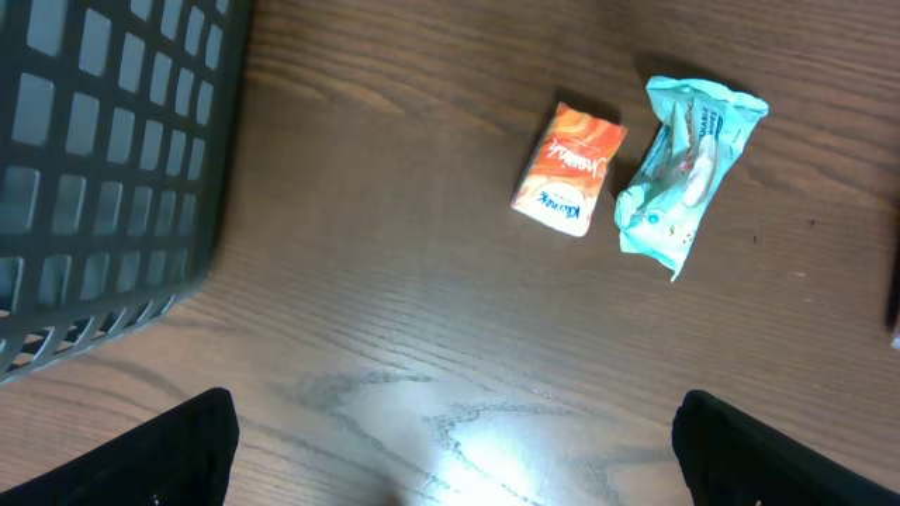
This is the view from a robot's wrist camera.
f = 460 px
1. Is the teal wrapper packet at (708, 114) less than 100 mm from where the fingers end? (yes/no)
no
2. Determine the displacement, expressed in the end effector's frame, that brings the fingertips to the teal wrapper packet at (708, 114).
right by 152 mm; up by 28 mm; forward by 209 mm
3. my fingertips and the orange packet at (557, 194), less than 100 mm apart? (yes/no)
no
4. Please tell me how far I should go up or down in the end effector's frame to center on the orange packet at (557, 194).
down by 20 mm
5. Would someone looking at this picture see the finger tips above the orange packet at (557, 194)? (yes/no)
no
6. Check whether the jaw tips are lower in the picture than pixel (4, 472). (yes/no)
no
